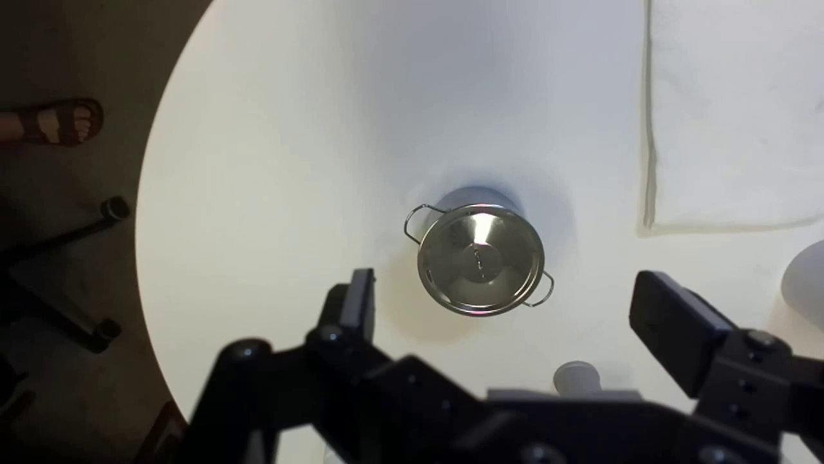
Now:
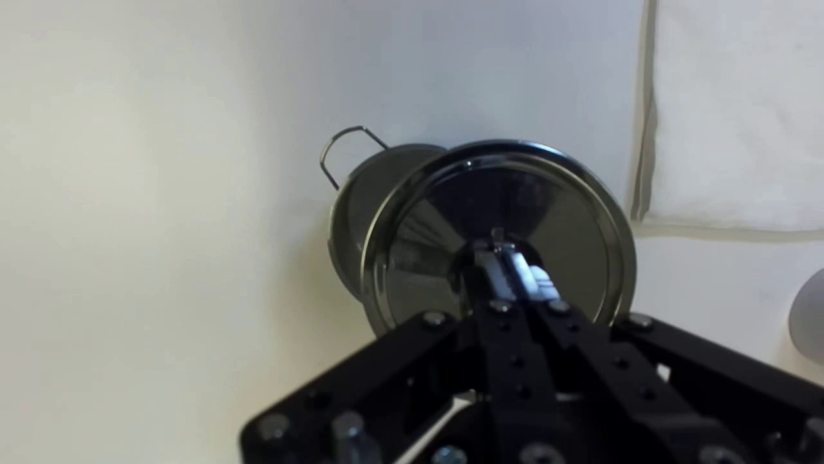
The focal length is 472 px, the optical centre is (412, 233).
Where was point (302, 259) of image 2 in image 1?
[404, 275]
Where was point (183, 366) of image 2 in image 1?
hidden
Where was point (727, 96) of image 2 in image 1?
[713, 133]
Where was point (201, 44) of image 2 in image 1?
[319, 145]
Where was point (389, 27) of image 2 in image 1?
[447, 116]
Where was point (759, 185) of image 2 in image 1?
[746, 194]
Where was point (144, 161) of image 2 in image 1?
[292, 223]
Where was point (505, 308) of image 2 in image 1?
on the gripper
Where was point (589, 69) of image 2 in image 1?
[601, 125]
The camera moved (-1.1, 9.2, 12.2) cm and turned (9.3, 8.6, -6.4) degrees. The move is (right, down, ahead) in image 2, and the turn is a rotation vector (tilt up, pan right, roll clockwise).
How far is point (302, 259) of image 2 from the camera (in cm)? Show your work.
Match in image 1: (404, 275)
Lens distortion: small
Corrected for the turn = (404, 275) rotated by (-9.3, -8.6, 6.4) degrees = (322, 350)
Parallax in y = 350 − 259 = 91 px
Pixels from centre = 350 − 233 = 117 px
Depth = (focal length × move down − pixels from centre × move ahead) / parallax = (472 × 9.2 − 117 × 12.2) / 91 = (4342.4 − 1427.4) / 91 = 2915 / 91 = 32.0 cm
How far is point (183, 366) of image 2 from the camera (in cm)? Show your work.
Match in image 1: hidden, so can't triangulate
Estimated depth ≈ 34.0 cm
